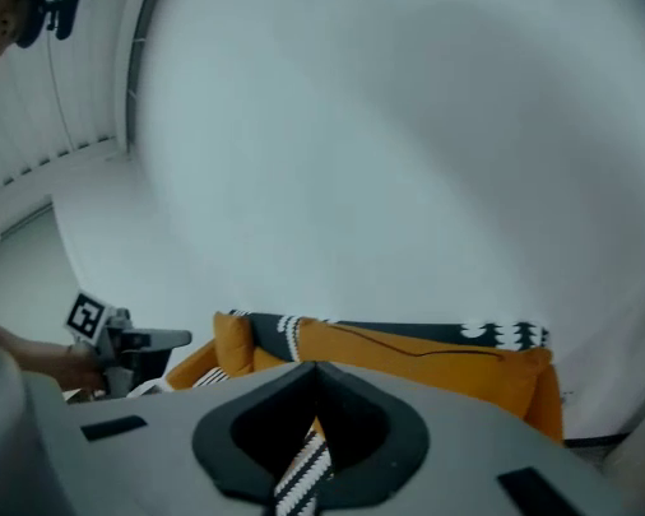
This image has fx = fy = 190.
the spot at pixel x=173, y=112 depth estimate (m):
0.682
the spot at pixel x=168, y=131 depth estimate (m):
0.794
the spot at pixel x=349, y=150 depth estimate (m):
0.345
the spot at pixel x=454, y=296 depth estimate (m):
0.339
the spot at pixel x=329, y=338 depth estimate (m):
0.422
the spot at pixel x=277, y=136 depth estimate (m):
0.426
